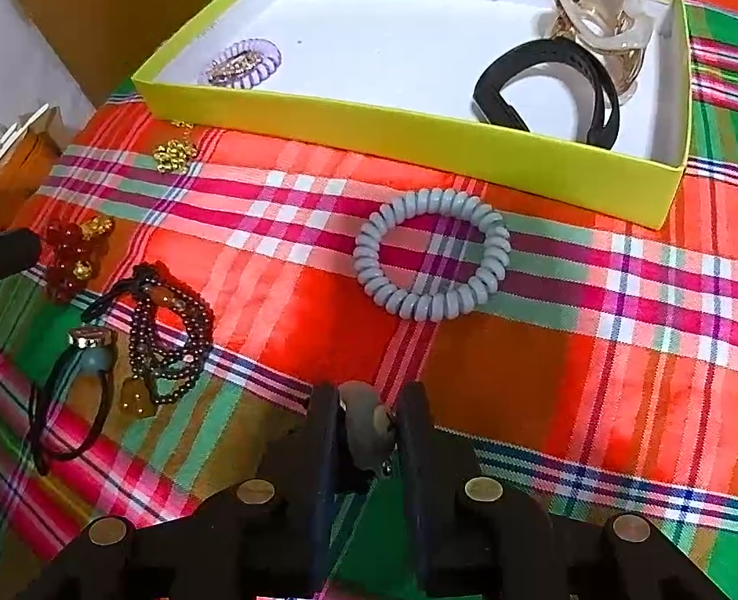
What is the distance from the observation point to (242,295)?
7.23 inches

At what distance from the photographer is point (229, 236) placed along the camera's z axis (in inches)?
7.88

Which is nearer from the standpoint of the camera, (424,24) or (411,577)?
(411,577)

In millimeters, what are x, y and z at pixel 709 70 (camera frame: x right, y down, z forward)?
(181, -118, 186)

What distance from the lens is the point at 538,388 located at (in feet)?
0.464

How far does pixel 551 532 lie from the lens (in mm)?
64

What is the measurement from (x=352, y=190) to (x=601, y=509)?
15.1cm

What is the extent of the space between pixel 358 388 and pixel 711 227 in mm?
147

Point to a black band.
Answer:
(547, 100)

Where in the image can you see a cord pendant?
(85, 378)

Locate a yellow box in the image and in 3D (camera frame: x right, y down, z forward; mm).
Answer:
(414, 135), at (17, -62, 175)

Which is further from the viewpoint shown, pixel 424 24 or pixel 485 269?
pixel 424 24

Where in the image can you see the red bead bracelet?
(69, 252)

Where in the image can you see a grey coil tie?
(431,264)

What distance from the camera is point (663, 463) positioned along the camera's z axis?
120 mm

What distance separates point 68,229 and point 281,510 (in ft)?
0.711

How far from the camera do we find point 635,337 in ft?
0.459

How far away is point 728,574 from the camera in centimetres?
9.7

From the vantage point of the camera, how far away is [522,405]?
140 millimetres

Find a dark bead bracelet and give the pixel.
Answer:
[167, 335]

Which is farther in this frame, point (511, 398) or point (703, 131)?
point (703, 131)

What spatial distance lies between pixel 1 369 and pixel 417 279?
0.217 m

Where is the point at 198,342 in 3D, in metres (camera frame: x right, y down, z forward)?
(-0.064, 0.016, 0.174)
